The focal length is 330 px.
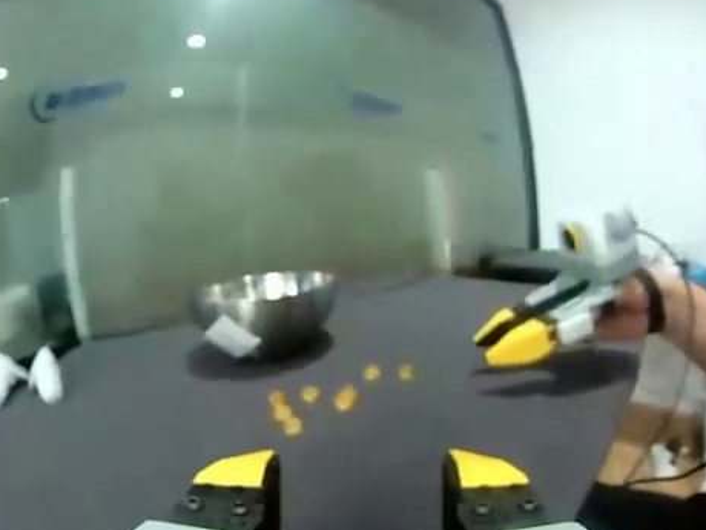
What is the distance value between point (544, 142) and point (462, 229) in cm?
95.3

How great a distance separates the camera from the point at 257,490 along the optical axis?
74 mm

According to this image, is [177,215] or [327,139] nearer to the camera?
[177,215]

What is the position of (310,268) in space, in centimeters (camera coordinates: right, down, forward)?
(-10.8, 0.7, 83.0)

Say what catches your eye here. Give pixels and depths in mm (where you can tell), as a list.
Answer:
- stainless steel bowl (266,298)
- white card (227,334): 341 mm

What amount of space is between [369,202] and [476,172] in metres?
0.583

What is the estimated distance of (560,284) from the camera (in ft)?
0.947

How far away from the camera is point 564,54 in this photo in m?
1.287

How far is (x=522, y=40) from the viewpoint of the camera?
1.449 meters

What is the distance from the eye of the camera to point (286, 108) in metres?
0.755

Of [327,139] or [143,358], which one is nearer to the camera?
[143,358]

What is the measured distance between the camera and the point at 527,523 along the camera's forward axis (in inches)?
2.09

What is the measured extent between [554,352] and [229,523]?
0.383m

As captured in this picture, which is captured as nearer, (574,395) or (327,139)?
(574,395)

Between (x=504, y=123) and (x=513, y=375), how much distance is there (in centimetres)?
146.7

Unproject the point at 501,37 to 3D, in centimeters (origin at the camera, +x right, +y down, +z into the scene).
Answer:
(81.8, -133.3, 138.7)

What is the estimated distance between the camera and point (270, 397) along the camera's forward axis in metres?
0.292

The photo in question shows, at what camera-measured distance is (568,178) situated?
58.13 inches
